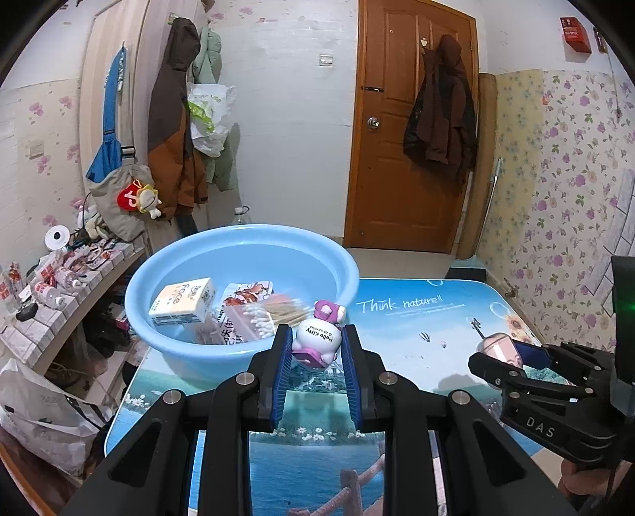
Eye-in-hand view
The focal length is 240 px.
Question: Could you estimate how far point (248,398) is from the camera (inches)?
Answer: ~2.6 in

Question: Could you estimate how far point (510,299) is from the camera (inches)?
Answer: ~45.2 in

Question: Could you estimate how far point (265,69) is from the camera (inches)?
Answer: ~43.9 in

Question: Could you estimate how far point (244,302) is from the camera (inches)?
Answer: ~12.7 in

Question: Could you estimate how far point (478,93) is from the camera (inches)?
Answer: ~42.8 in

